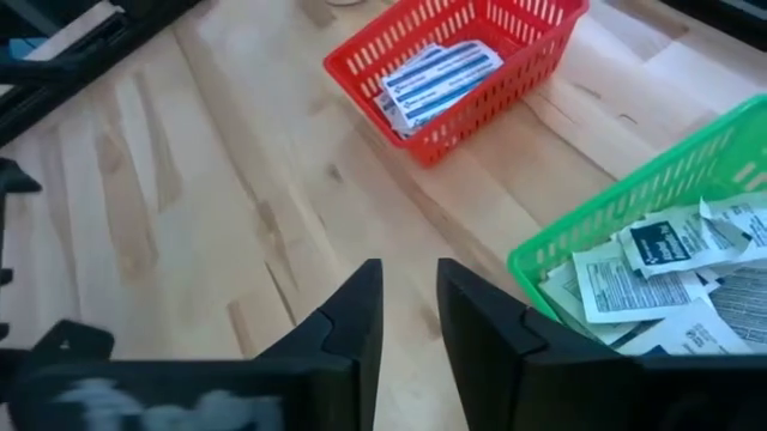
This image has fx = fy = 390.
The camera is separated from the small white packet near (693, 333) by 16 centimeters.
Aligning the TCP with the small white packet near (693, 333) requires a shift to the right.
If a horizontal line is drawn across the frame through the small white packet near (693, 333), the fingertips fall above it.
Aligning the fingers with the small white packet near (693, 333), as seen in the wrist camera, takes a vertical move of 5 centimeters down.
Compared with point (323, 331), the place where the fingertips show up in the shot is higher.
